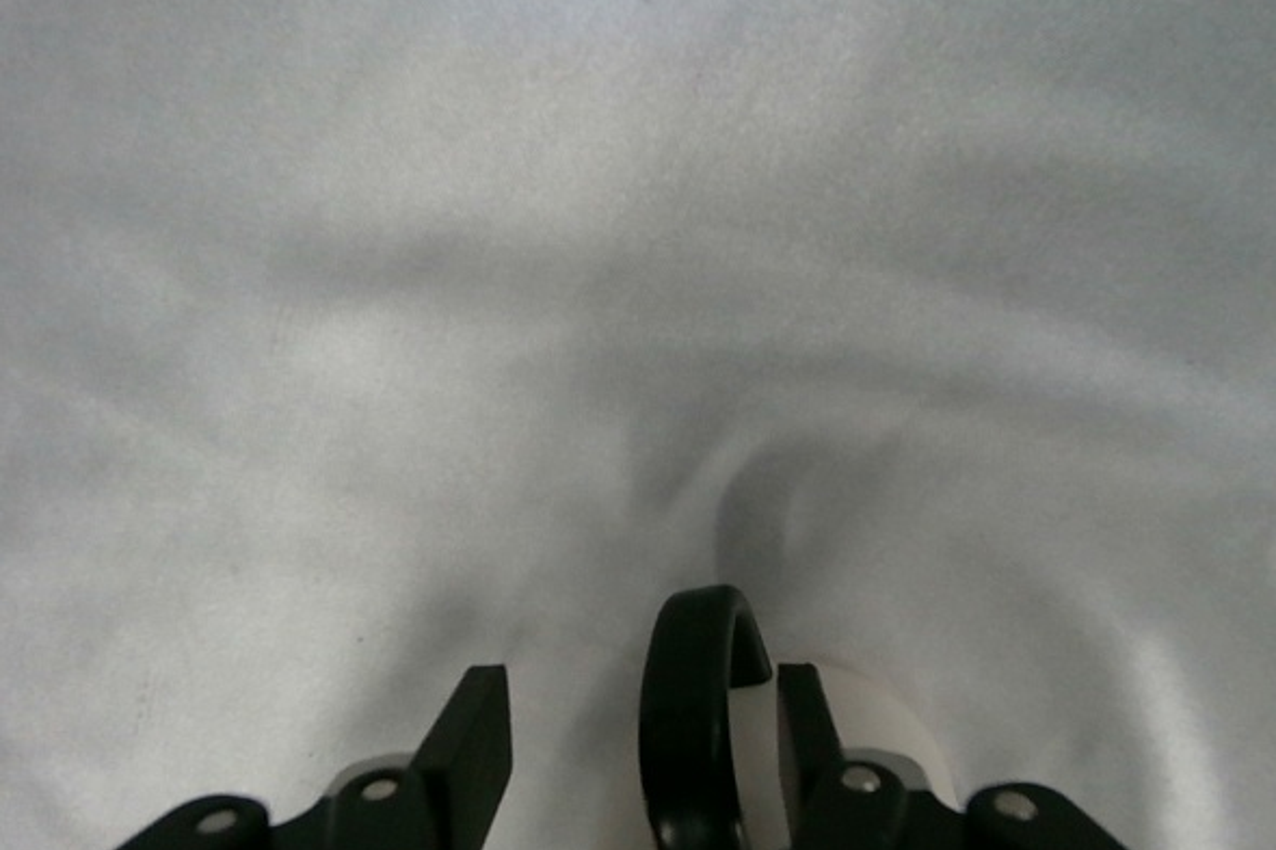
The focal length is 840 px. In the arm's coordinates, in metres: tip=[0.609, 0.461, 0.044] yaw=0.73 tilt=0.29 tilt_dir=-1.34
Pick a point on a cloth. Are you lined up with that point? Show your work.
Cloth: at (459, 219)
Spot straight below the gripper: (669, 602)
Error right in the picture ≈ -0.041 m
Error up in the picture ≈ 0.088 m
Picture right, in the arm's axes = (cos(yaw), sin(yaw)) = (cos(0.73), sin(0.73)) = (0.745, 0.667)
Picture up, in the arm's axes = (-sin(yaw), cos(yaw)) = (-0.667, 0.745)
Move = error right × picture right + error up × picture up = -0.041 × (0.745, 0.667) + 0.088 × (-0.667, 0.745) = (-0.089, 0.038) m
New position = tip + move = (0.609, 0.461) + (-0.089, 0.038) = (0.520, 0.499) m
Length of the move = √((-0.089)² + 0.038²) = 0.097 m
Lined up (within 0.02 m)? 0.097 ≥ 0.02, so no
